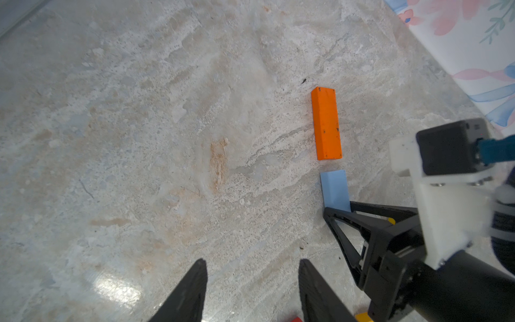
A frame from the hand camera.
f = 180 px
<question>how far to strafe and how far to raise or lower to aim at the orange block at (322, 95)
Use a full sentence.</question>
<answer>To aim the arm at the orange block at (322, 95), jog it 0.090 m right and 0.056 m up.</answer>
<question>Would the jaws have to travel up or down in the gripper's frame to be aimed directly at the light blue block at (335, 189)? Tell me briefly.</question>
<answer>Go down.</answer>
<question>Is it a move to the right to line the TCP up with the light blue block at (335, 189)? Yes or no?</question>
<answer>Yes</answer>
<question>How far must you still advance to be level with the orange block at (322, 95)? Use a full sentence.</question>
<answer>Looking down the gripper's axis, the fingertips are behind the orange block at (322, 95) by 0.183 m.</answer>
